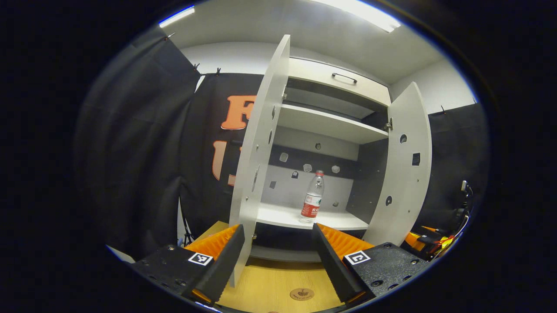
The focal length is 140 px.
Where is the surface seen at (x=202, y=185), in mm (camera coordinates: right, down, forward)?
(-533, 215, 862)

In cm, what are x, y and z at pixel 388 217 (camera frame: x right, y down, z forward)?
(38.7, 23.5, 32.8)

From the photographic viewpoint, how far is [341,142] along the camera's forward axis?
28.62 inches

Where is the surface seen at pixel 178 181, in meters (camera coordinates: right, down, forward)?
(-0.681, 0.178, 0.760)

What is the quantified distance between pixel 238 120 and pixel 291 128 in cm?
40.3

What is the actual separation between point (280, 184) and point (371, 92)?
693 millimetres

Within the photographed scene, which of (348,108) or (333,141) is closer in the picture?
(348,108)

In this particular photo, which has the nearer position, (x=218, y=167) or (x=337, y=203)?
(x=337, y=203)

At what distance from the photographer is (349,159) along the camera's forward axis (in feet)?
2.365

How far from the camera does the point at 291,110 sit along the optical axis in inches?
19.20

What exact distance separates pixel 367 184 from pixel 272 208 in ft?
1.522

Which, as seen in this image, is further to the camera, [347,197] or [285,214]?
[347,197]

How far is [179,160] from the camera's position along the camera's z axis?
31.31 inches

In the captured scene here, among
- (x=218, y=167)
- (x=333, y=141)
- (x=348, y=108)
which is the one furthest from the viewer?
(x=218, y=167)

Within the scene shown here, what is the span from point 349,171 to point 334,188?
138mm

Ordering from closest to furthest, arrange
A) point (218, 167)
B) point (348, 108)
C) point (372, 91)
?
point (372, 91) → point (348, 108) → point (218, 167)

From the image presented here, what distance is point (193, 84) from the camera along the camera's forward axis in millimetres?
828

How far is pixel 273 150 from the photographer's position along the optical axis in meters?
0.721

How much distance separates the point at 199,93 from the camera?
0.889 metres

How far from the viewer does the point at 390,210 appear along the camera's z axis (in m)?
0.337

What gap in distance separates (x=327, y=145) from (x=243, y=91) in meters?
0.759

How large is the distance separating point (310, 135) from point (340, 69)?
43.3 centimetres

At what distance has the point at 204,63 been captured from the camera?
3.019ft
